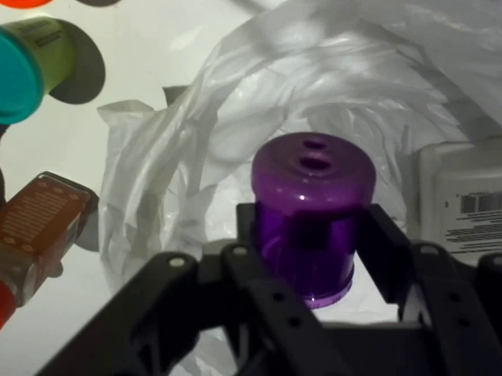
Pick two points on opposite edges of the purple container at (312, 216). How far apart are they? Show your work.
True size: about 3.6 cm
Opposite edges: (256, 205), (355, 230)
Apparent size = sqrt((355 - 256)^2 + (230 - 205)^2) = 102 px
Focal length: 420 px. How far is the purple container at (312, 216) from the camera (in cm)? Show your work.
Distance = focal length * true size / apparent size = 420 * 3.6 / 102 = 14.8 cm
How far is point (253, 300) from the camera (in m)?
0.095
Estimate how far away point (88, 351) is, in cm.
8.6
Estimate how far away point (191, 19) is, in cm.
22.7
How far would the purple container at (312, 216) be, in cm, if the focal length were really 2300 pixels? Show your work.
Distance = focal length * true size / apparent size = 2300 * 3.6 / 102 = 81.2 cm
